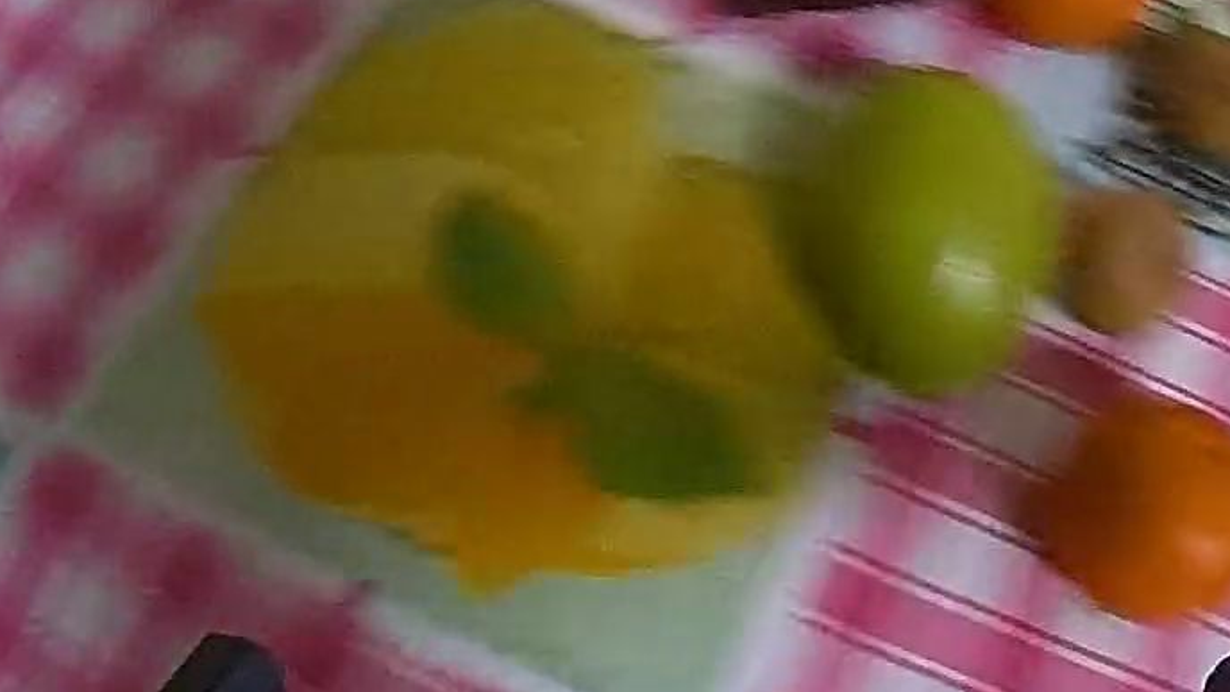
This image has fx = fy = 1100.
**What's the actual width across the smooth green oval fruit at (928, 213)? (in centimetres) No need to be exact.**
Approx. 4 cm.

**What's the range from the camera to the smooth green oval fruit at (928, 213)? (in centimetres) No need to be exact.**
Approx. 16 cm.

